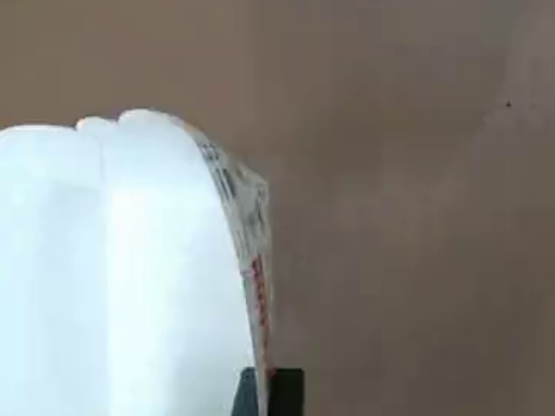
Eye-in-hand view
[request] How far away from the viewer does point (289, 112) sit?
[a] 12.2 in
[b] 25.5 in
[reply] [a]
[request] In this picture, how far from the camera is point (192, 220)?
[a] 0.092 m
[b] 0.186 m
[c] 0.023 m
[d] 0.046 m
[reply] [b]
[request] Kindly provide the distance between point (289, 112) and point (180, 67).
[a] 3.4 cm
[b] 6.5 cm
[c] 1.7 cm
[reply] [b]
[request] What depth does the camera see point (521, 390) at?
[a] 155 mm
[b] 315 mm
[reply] [b]
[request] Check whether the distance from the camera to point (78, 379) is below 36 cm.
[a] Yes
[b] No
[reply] [a]
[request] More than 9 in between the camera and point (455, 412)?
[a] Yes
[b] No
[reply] [a]
